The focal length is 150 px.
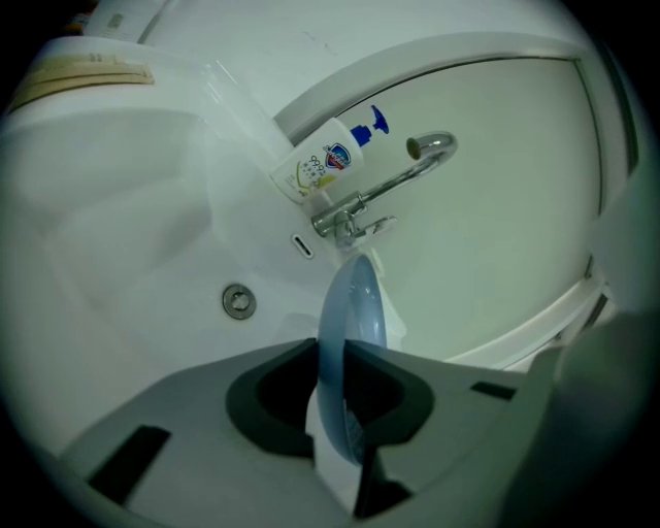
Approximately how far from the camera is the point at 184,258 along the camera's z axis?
0.637ft

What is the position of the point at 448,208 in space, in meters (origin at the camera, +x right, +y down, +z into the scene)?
(0.393, -0.182, 0.422)

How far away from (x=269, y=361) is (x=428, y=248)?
23.37 inches

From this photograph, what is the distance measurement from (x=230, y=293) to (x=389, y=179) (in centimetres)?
33.8

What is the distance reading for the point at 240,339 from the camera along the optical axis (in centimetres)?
22.9

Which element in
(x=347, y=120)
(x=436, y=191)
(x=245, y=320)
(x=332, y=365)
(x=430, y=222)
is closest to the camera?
(x=332, y=365)

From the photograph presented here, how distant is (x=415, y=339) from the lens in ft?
2.561

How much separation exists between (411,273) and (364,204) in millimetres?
425

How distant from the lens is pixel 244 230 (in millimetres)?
259

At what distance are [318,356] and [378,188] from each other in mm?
266

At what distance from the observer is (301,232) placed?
0.881 ft

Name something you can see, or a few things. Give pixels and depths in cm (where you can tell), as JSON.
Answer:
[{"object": "blue pump", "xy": [361, 135], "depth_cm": 19.6}, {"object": "plate", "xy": [353, 315]}, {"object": "drain", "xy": [238, 300], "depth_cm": 25.2}]

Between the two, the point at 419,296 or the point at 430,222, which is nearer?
the point at 430,222

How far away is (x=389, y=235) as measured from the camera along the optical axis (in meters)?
0.503

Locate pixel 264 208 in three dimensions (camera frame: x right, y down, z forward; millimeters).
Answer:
(-108, -94, 245)

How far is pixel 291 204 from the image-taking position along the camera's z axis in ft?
0.846

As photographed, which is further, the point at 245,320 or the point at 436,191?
the point at 436,191

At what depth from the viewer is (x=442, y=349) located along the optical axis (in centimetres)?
81.9
